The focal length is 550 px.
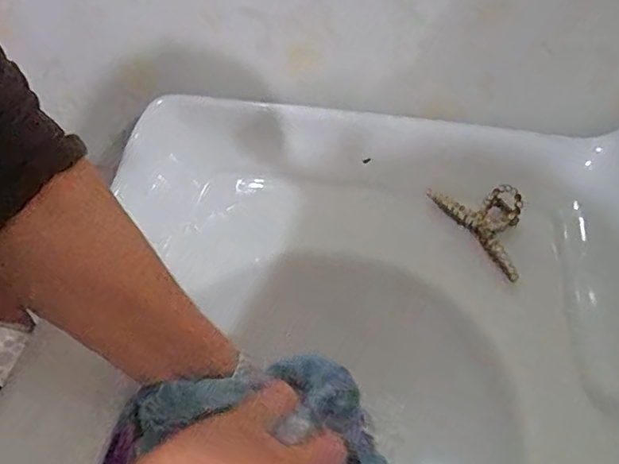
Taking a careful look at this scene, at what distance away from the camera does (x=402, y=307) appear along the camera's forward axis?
0.49 m

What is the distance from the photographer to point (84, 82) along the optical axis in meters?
0.56

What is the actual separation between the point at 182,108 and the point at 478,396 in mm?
373

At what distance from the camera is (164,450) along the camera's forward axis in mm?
295

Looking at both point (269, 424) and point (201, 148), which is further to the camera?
point (201, 148)

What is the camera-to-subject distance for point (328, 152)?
1.718 feet

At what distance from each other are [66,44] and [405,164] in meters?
0.35

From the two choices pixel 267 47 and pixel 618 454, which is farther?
pixel 267 47

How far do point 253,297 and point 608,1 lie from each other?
16.97 inches

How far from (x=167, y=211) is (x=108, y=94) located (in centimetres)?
15.0

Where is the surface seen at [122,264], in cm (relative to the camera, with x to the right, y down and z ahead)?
(-11.9, 2.0, 35.0)

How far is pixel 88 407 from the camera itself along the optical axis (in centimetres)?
42.6

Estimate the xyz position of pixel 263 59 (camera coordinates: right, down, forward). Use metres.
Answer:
(-0.043, -0.162, 0.517)

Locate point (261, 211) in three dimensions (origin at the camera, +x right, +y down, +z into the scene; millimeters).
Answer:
(-46, -20, 530)

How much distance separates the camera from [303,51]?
0.51 metres

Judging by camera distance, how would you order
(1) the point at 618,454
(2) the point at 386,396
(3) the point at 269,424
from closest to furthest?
(3) the point at 269,424, (1) the point at 618,454, (2) the point at 386,396

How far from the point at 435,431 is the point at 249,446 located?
0.679ft

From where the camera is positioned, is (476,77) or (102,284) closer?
(102,284)

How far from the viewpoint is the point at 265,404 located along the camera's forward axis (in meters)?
0.34

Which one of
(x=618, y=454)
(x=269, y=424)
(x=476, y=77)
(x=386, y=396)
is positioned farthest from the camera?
(x=476, y=77)

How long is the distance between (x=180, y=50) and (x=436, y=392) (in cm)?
39.6

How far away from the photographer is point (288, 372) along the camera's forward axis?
0.36 m

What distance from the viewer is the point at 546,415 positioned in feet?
1.35
